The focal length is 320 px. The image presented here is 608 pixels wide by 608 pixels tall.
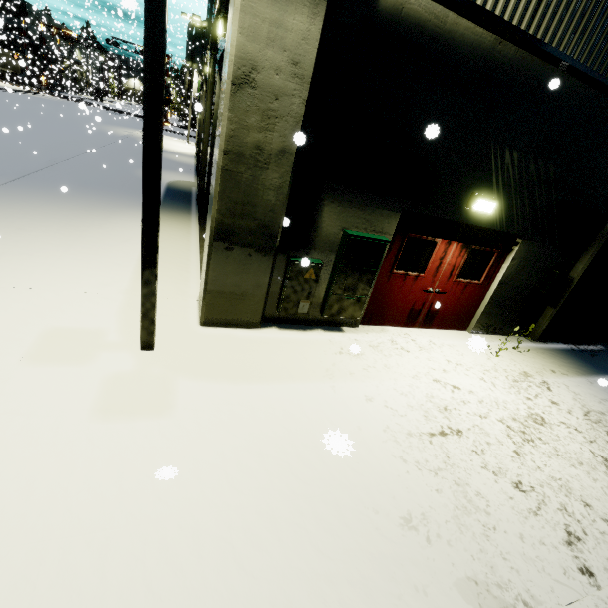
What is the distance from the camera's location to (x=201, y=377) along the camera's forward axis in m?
4.13

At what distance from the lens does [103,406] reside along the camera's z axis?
3.42m

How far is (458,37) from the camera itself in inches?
167

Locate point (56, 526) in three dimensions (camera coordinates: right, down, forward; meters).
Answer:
(-1.86, 1.67, 2.41)

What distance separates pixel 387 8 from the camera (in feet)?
12.7

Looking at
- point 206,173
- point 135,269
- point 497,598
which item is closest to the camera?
point 497,598

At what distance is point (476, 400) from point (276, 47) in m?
5.64

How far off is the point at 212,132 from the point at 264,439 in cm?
948

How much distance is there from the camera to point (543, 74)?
482 centimetres

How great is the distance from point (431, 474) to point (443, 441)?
2.16 feet

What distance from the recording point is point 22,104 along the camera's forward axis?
2934 cm

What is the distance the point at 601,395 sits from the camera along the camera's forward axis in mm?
6311

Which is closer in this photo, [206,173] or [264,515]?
[264,515]

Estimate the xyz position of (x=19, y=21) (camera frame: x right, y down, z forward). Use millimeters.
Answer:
(-41962, -41708, 47597)

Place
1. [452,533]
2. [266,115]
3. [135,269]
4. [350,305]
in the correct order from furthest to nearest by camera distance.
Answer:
1. [135,269]
2. [350,305]
3. [266,115]
4. [452,533]

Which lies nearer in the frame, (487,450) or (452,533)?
(452,533)

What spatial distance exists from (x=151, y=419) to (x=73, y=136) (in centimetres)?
2453

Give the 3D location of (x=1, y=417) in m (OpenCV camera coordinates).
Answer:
(-2.86, 1.07, 3.04)

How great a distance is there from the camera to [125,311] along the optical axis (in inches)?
196

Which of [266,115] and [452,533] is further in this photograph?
[266,115]

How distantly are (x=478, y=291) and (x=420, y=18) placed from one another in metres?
5.03

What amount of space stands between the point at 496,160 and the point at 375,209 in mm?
2273

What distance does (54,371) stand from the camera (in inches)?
144
